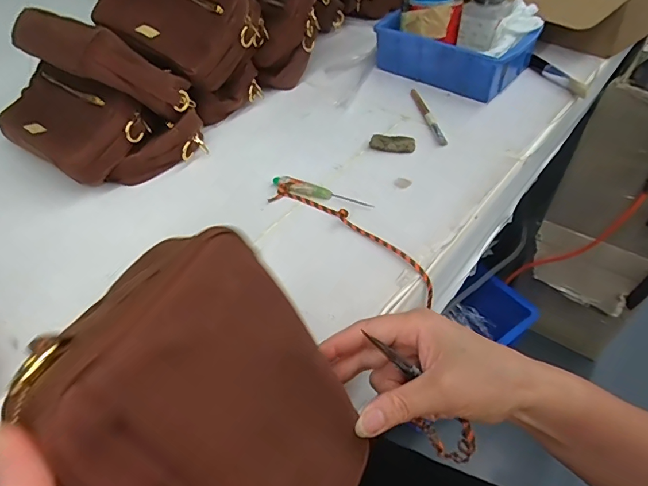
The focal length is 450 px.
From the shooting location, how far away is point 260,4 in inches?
24.07

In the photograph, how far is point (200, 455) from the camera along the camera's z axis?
0.582 ft

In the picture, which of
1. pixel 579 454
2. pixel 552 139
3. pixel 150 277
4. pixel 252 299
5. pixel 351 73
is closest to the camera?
pixel 150 277

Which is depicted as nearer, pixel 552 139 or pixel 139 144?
pixel 139 144

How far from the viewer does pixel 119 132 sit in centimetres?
48.7

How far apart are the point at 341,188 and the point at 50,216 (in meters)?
0.314

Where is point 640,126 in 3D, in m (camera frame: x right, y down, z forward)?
(0.515, -0.190, 0.729)

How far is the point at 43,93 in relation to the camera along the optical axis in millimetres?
555

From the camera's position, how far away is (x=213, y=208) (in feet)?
1.621

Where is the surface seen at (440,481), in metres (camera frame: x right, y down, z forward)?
(0.132, 0.268, 0.510)

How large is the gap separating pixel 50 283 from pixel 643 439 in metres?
0.502

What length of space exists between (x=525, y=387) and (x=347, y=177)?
0.300 meters

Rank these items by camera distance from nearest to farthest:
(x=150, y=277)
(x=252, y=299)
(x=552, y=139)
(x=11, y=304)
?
1. (x=150, y=277)
2. (x=252, y=299)
3. (x=11, y=304)
4. (x=552, y=139)

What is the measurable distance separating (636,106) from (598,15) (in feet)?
0.558

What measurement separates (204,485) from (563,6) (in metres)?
0.858

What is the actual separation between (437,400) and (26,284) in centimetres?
39.4

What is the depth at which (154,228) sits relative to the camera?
483 millimetres

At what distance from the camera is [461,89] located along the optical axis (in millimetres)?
630

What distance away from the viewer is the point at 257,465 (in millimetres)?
203

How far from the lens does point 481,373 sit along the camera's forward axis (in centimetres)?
27.6

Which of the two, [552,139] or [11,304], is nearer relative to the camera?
[11,304]

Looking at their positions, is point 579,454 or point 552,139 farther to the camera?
point 552,139

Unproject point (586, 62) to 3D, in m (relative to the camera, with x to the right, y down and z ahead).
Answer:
(0.414, -0.284, 0.709)
